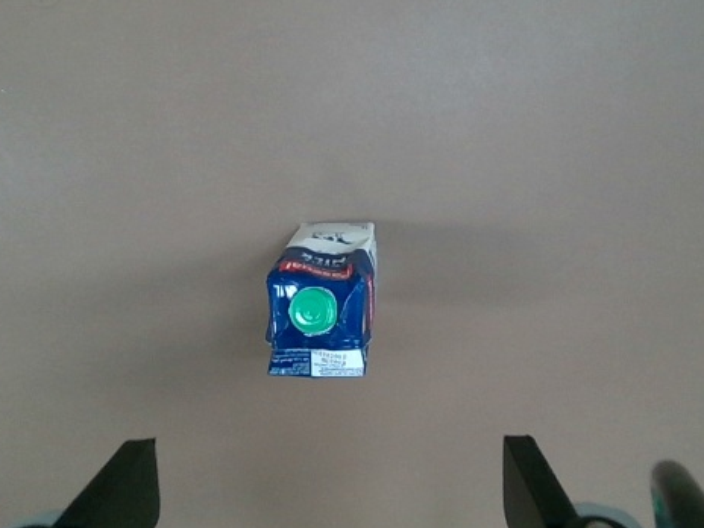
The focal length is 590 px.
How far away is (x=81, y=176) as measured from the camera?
600mm

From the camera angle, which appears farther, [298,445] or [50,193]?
[298,445]

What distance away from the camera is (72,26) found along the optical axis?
56.9 centimetres

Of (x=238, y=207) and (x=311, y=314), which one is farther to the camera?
(x=238, y=207)

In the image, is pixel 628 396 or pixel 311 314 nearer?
pixel 311 314

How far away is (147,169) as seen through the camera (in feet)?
1.955

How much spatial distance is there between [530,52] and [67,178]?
18.93 inches

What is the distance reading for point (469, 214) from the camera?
23.25 inches

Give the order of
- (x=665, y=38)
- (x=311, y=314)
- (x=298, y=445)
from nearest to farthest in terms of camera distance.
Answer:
(x=311, y=314)
(x=665, y=38)
(x=298, y=445)

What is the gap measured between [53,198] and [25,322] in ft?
0.459

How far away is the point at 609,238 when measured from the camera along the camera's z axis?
0.589 m

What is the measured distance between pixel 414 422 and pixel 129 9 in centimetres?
51.2

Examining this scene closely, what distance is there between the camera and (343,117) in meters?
0.576

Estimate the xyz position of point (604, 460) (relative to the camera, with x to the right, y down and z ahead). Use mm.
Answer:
(276, 214, 641)

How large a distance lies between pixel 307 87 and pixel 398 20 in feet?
0.358

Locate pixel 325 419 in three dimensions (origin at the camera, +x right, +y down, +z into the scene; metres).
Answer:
(-0.028, 0.167, 0.645)

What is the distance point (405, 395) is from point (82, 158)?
16.34 inches

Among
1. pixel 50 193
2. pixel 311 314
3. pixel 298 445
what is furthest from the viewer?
pixel 298 445

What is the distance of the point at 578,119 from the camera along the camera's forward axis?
0.566m

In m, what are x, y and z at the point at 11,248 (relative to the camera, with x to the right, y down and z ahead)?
(-0.356, -0.017, 0.620)

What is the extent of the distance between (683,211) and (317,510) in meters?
0.505

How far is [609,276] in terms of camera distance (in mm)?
598

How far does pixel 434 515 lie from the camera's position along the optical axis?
2.176ft
